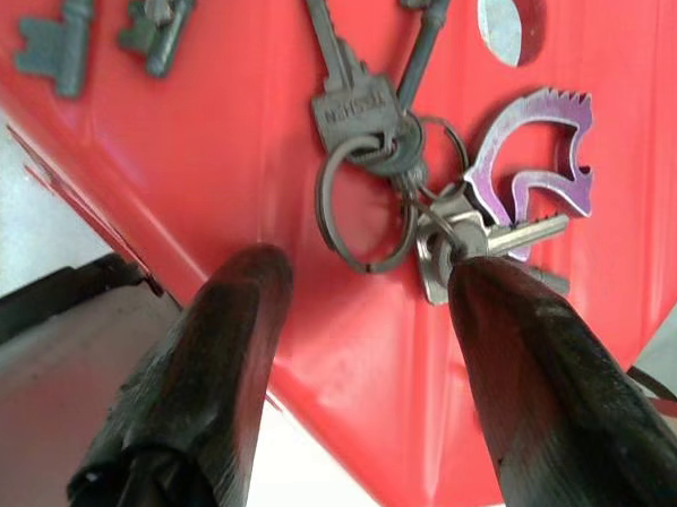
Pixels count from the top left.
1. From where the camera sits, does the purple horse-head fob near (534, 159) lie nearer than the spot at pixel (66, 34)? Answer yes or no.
No.
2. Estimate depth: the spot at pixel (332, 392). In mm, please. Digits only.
123
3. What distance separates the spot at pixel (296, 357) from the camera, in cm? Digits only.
11.8
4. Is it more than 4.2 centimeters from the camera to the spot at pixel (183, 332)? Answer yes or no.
Yes.
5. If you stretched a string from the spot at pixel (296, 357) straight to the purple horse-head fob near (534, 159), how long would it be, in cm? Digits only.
9.8
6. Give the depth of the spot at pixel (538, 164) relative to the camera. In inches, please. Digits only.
5.9
